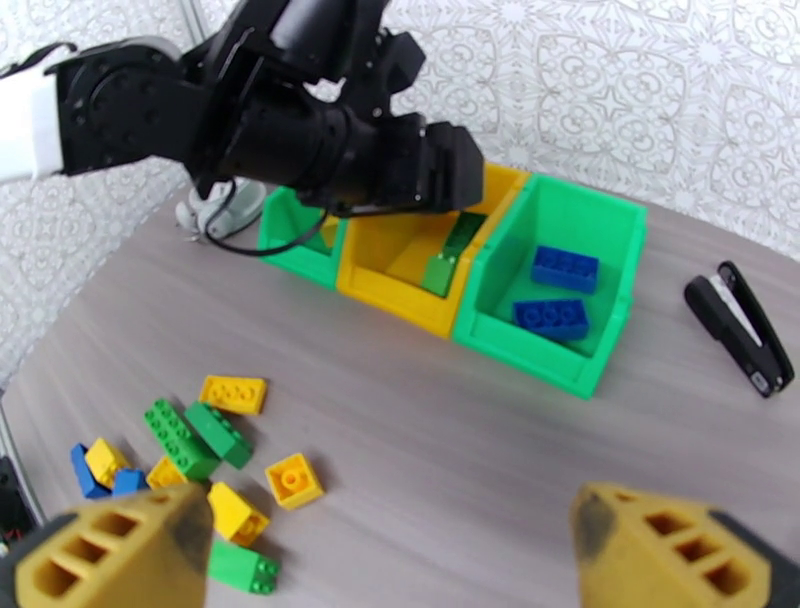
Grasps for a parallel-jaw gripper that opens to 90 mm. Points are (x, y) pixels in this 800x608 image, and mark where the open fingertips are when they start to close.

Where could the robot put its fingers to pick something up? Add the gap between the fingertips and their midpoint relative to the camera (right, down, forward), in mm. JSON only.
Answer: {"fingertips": [[268, 499], [329, 469]], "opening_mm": 56, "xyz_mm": [-76, 136, 294]}

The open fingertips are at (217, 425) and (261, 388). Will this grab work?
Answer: No

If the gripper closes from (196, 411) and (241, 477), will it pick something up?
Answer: Yes

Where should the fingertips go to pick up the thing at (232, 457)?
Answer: [[208, 449], [234, 418]]

